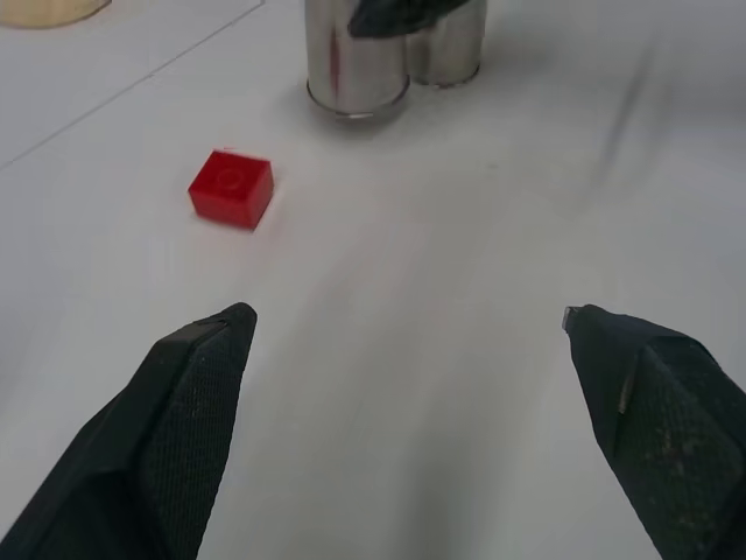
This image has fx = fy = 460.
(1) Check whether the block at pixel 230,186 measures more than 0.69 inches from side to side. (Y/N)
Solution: Y
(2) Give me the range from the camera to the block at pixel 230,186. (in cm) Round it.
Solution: 23
